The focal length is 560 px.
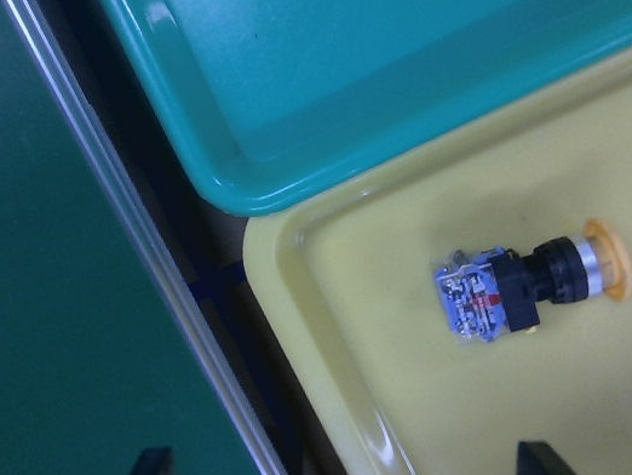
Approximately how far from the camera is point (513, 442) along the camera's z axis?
0.29 metres

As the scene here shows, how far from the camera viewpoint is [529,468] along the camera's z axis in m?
0.14

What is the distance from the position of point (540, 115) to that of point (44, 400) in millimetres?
271

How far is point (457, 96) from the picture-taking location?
0.23 metres

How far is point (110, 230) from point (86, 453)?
0.12m

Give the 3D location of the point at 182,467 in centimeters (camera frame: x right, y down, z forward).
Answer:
(-6.7, 11.5, 27.8)

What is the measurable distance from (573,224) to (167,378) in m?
0.20

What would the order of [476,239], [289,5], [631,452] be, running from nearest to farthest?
[289,5] < [476,239] < [631,452]

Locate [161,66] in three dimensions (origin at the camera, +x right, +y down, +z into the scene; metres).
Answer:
(-0.061, -0.067, 0.221)

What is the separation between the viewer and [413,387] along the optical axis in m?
0.28

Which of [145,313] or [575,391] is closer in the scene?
[145,313]

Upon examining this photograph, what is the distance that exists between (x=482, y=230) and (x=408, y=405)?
9.7cm

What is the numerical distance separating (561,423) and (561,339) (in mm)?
46

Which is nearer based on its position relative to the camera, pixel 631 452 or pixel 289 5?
pixel 289 5

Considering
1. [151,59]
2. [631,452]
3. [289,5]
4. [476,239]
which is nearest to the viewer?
[151,59]

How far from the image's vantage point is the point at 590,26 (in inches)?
9.15

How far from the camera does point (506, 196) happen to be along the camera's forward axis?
0.26 meters

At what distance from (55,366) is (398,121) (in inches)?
7.82

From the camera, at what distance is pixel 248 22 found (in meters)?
0.24

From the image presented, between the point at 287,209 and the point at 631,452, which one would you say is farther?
the point at 631,452

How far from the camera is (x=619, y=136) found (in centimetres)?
25.4

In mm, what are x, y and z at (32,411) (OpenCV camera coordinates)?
(-142, 87, 275)

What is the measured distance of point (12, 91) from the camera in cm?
23.8
